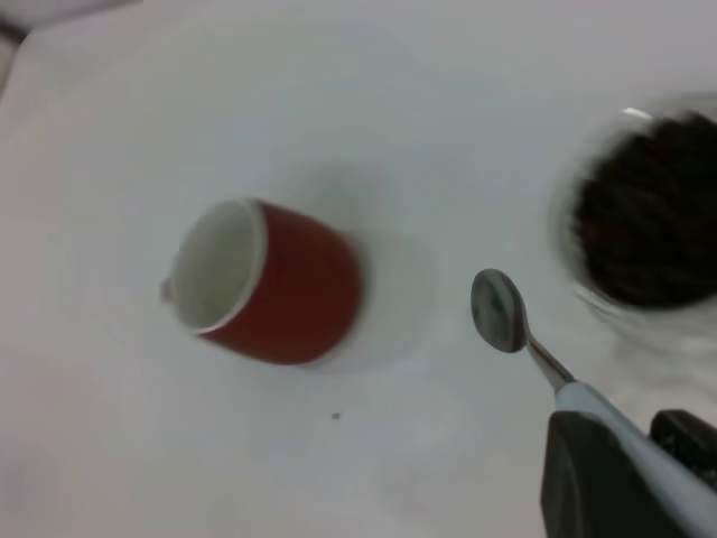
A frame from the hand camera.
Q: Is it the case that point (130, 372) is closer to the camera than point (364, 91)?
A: no
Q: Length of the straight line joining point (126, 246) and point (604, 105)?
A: 419 mm
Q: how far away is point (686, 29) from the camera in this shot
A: 340 mm
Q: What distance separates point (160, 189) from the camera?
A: 594 mm
